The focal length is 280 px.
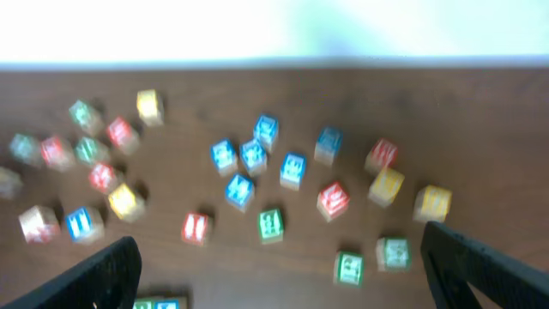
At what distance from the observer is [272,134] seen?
1.353 feet

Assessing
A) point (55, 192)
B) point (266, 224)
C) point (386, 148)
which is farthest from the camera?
point (55, 192)

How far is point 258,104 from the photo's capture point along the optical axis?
46.9 cm

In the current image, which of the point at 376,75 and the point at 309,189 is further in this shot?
the point at 376,75

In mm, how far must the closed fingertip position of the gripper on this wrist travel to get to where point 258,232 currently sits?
307

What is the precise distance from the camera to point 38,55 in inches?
20.59

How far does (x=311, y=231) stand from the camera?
1.270 ft

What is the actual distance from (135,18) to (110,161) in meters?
0.230

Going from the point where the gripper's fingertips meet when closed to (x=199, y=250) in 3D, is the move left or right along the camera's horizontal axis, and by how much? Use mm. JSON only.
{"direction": "left", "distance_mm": 101}

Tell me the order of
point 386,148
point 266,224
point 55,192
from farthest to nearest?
point 55,192 → point 386,148 → point 266,224

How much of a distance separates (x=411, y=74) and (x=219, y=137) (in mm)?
342

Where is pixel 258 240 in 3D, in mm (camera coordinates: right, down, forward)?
(-18, 122, 387)

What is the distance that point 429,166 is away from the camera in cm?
41.1

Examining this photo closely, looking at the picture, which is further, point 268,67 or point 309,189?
point 268,67

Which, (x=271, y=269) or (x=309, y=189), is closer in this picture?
(x=271, y=269)

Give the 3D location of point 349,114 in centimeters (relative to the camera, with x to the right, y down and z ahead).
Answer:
(12.6, -6.2, 45.1)

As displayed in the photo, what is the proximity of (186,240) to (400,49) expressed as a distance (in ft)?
1.502

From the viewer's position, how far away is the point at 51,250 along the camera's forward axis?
1.316ft

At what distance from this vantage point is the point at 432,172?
40.6 cm

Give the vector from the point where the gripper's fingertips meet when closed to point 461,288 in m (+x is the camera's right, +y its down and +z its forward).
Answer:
(0.055, 0.005, -0.015)

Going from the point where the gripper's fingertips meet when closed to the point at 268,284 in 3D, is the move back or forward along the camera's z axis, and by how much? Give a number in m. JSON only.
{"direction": "forward", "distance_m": 0.271}

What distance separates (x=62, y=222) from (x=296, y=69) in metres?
0.445

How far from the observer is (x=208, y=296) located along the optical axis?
1.199 feet

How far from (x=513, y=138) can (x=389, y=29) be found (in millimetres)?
251

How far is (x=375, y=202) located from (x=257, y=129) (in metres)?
0.201

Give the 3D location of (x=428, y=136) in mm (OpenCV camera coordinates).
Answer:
(243, -26, 429)

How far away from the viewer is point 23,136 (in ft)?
1.565
